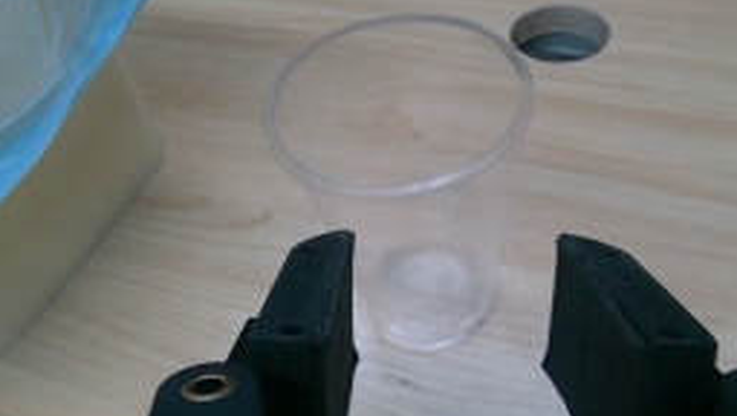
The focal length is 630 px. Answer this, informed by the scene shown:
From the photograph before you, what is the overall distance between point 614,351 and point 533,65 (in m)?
0.255

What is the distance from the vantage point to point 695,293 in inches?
8.46

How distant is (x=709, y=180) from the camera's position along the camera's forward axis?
0.246 metres

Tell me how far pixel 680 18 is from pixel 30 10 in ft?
0.948

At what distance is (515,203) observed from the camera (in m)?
0.255

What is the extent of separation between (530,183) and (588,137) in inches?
1.46

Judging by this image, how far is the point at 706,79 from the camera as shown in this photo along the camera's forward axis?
11.18 inches

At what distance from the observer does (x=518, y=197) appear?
0.844 ft

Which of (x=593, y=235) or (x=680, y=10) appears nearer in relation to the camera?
(x=593, y=235)

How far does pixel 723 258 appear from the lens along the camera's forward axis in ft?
0.728

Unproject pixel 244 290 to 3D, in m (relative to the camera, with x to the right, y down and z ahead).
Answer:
(-0.049, 0.033, 0.250)

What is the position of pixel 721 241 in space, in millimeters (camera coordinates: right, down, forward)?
(132, 12, 227)

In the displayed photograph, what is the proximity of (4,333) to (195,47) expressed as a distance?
0.191m

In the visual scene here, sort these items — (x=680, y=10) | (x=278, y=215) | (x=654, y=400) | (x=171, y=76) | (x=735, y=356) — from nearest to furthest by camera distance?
(x=654, y=400), (x=735, y=356), (x=278, y=215), (x=680, y=10), (x=171, y=76)

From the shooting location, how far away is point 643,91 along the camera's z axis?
0.285 meters

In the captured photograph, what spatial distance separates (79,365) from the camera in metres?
0.239

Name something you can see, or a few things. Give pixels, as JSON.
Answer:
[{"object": "clear cup", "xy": [403, 180]}]

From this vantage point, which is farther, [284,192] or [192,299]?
[284,192]
